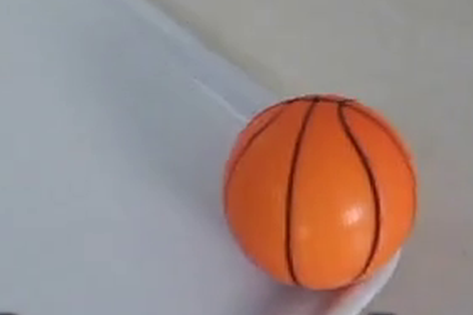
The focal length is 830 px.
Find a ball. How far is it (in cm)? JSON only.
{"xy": [320, 174], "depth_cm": 21.9}
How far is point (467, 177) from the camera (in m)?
0.292
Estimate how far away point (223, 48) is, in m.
0.340
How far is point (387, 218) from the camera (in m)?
0.222
